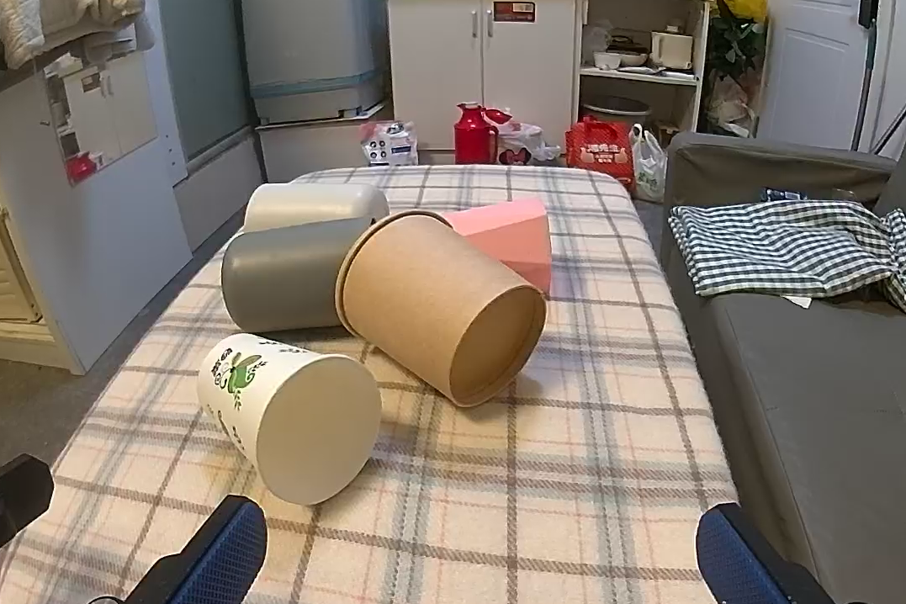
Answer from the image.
**How wide is the brown paper cup near [463, 321], so I know how far to open the claw?**
Around 72 mm

**Distance of the brown paper cup near [463, 321] from the lens?**
Around 241 mm

**The brown paper cup near [463, 321] — real length?**
Around 117 mm

